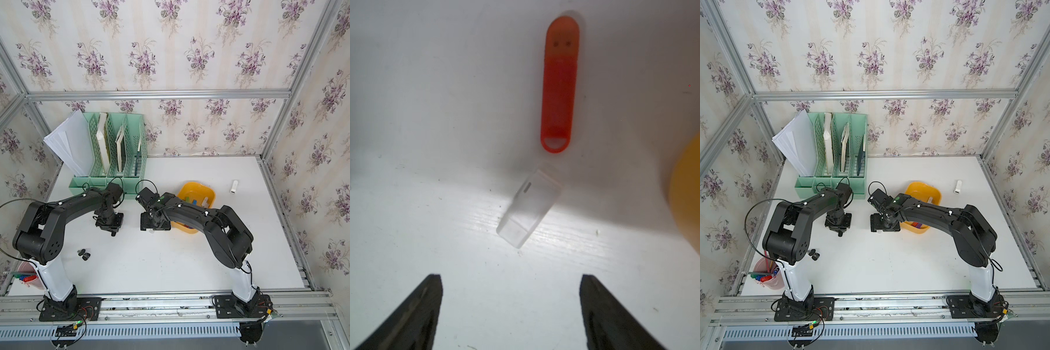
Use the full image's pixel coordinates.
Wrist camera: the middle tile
How far is the orange-red flash drive seen at 558,84 from me, looking through this camera? Answer in millimeters. No need to be exact. Reply in plain English. In camera coordinates, the orange-red flash drive seen at 558,84 has a depth of 104 millimeters.
How far off is the white flash drive seen at 528,209 from whoever took this picture? Answer in millimeters. No need to be exact. Reply in plain English. Looking through the camera, the white flash drive seen at 528,209 is about 129 millimeters away.
How much should the claw move across and up or down to aim at the white flash drive seen at 528,209? Answer in millimeters. No need to be exact. Reply in plain English. To line the gripper up with the white flash drive seen at 528,209, it should move 15 millimeters to the right and 11 millimeters up.
So if I just push forward from here, do I pass within 40 millimeters of the orange-red flash drive seen at 558,84? No.
